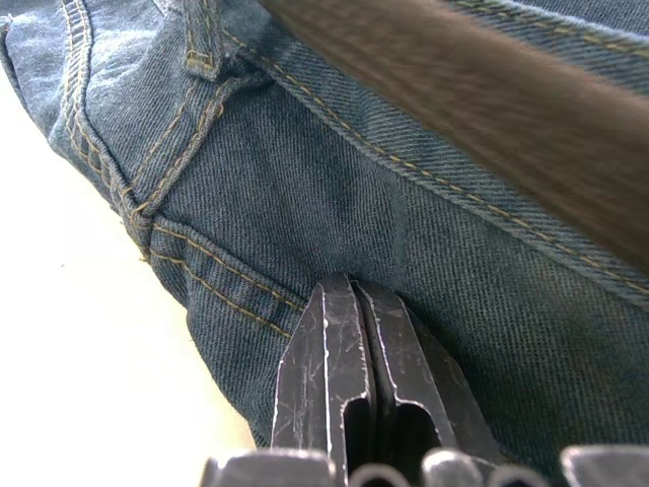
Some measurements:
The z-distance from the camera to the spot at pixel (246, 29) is 10.0 cm.
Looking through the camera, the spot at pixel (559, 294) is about 7.0 cm away.
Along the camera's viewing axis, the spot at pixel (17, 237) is 15.1 cm out.
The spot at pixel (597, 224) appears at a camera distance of 6.8 cm.
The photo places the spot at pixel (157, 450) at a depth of 10.2 cm.
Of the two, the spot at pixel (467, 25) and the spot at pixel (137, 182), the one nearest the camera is the spot at pixel (467, 25).
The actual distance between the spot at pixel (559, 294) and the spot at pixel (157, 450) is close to 10.2 cm.
